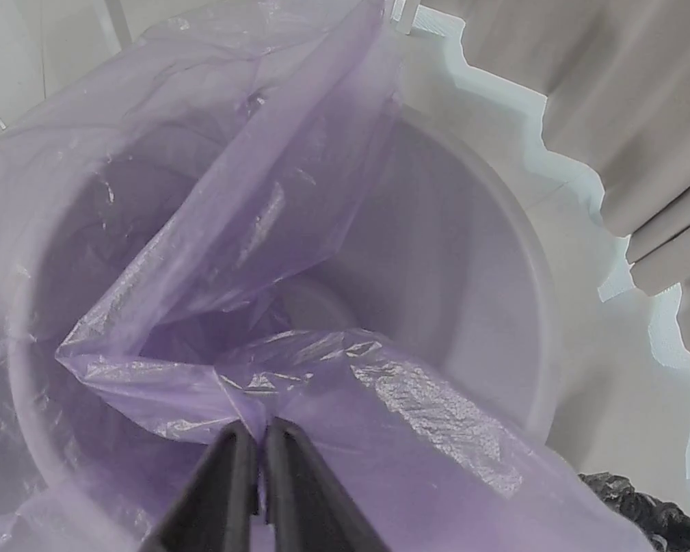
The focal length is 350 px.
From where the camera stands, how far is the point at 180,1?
0.54 m

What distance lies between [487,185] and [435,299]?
84mm

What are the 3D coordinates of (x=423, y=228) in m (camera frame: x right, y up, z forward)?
(0.047, 0.027, 0.212)

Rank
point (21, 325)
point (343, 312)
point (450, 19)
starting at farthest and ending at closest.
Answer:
point (450, 19) → point (343, 312) → point (21, 325)

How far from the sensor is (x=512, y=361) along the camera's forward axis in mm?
154

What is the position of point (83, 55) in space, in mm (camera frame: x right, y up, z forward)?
(-457, 400, 447)

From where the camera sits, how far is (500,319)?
0.17 m

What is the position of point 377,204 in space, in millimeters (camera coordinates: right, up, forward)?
(21, 45, 227)

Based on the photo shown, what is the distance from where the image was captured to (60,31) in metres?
0.46

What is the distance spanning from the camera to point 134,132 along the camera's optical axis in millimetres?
127

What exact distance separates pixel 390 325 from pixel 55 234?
0.771 feet

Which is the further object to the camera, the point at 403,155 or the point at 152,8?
the point at 152,8

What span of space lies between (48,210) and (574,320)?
54.5 cm

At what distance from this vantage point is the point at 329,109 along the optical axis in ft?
0.42

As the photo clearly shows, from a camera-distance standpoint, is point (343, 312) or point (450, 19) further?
point (450, 19)

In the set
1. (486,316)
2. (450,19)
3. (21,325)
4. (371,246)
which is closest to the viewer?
(21,325)

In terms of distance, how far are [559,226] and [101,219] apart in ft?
1.84

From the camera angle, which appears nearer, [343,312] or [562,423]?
[343,312]

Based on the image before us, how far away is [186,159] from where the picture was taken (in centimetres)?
15.2

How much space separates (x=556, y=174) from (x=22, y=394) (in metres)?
0.67

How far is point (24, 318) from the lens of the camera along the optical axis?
0.10 metres

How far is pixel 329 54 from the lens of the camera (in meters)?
0.11

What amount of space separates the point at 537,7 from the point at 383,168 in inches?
19.82
